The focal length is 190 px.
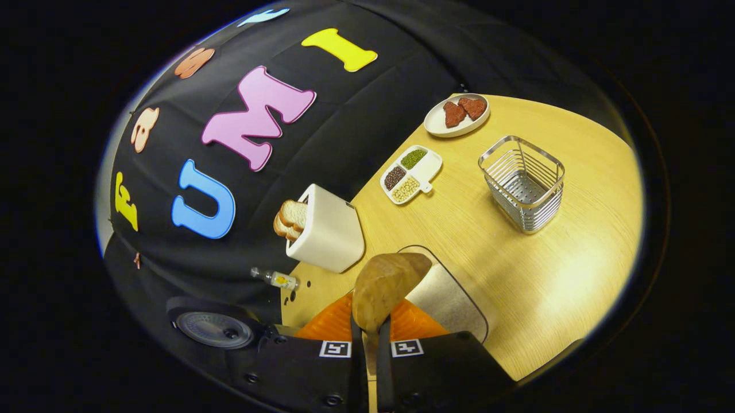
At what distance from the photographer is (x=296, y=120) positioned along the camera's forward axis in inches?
20.07

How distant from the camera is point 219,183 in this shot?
0.497 metres

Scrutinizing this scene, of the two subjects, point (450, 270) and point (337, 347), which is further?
point (450, 270)

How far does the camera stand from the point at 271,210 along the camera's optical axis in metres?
0.627

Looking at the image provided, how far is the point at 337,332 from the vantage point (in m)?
0.073

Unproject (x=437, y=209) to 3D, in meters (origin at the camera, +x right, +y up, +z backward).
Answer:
(0.132, 0.003, -0.335)

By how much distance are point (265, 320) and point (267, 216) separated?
0.975m

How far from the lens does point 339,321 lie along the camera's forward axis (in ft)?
0.276

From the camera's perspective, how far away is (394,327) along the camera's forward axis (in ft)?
0.259

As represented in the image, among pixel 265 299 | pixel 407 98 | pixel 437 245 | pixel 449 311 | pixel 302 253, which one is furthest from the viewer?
pixel 265 299

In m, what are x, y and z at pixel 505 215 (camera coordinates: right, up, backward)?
(0.208, -0.008, -0.223)

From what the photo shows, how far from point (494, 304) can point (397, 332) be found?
0.199 m

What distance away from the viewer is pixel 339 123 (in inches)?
22.23

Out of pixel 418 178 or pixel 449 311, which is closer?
pixel 449 311

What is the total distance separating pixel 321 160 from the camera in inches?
23.98

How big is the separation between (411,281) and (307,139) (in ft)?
1.997

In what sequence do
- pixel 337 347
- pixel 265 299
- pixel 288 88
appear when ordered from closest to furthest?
pixel 337 347, pixel 288 88, pixel 265 299

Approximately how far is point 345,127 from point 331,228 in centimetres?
42.1

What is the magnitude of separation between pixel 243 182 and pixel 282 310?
0.629 m

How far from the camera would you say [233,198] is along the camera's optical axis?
0.545m

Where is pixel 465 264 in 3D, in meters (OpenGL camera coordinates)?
(0.148, -0.092, -0.242)

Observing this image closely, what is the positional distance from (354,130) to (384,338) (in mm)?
660

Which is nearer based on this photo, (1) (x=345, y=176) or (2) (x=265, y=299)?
(1) (x=345, y=176)
